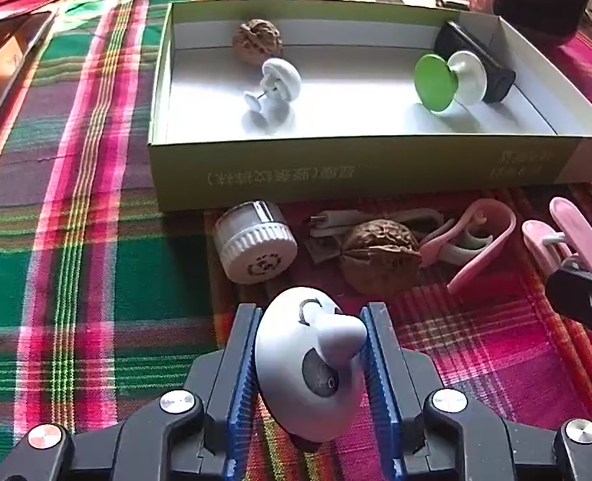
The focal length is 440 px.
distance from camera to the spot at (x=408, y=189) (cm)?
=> About 19.1 cm.
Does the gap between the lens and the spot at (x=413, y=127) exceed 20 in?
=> Nope.
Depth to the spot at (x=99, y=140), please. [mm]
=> About 205 mm.
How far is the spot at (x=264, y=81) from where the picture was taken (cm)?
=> Roughly 22.0 cm from the viewpoint.
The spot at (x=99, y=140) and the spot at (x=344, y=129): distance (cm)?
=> Best guess: 12.6 cm.
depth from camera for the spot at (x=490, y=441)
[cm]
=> 6.7 cm, roughly.
